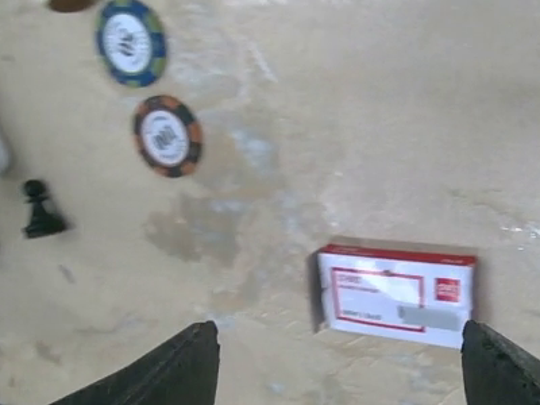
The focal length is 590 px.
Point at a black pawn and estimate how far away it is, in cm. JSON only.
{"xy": [47, 223], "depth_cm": 32.9}
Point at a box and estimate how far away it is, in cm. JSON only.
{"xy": [397, 293], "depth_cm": 25.4}
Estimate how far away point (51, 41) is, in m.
0.292
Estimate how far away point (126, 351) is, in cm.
36.3
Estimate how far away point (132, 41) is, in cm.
26.9
